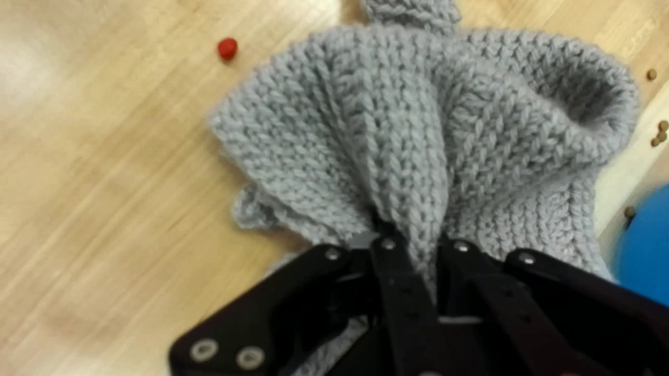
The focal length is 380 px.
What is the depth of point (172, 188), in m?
0.148
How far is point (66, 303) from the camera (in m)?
0.142
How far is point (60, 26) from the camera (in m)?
0.134
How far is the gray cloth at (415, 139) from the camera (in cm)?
15.3
